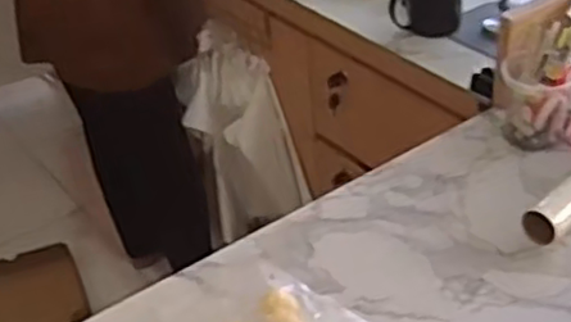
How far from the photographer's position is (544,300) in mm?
730

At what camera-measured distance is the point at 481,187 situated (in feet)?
2.878

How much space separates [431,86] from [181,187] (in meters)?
0.787

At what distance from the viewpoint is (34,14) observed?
1.584 m

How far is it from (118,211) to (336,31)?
0.830m

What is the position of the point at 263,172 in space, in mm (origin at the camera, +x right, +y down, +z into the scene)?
(-39, 22, 1477)

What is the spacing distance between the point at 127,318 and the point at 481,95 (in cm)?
53.4

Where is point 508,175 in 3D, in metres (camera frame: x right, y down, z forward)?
(0.252, 0.016, 0.891)

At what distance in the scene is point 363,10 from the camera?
1255mm

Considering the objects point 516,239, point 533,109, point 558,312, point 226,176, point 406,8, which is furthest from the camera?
point 226,176

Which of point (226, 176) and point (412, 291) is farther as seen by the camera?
point (226, 176)

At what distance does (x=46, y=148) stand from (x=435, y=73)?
158.3 centimetres

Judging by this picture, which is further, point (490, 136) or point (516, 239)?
point (490, 136)

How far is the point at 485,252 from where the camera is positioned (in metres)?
0.789

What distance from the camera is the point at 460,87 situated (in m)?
1.060

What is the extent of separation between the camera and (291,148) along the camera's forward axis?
1506 mm

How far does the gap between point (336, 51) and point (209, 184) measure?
1.695 ft

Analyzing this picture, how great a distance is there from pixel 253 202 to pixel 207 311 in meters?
0.840

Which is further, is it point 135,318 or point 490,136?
point 490,136

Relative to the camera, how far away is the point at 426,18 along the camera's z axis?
1178 millimetres

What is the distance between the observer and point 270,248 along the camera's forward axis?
83.1cm

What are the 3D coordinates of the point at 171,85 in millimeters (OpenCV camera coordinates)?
(-226, -150, 1645)

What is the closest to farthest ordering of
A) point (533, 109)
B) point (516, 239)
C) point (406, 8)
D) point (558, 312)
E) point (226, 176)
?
point (558, 312), point (516, 239), point (533, 109), point (406, 8), point (226, 176)
